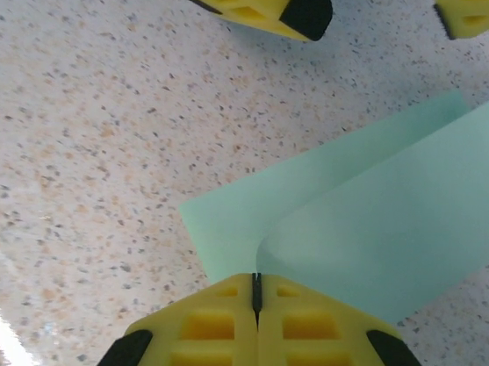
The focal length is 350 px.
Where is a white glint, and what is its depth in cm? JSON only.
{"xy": [20, 360], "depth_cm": 14.0}
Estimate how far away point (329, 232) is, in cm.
17.8
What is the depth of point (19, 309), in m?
0.14
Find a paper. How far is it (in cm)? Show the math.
Position in the image: (381, 243)
Endpoints: (388, 161), (456, 284)
Size in the image = sqrt((456 - 388)**2 + (284 - 161)**2) = 141 px
Real size ~ 7.7 cm
Depth = focal length * real size / size in the image = 350 * 7.7 / 141 = 19.1 cm
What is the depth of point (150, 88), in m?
0.18
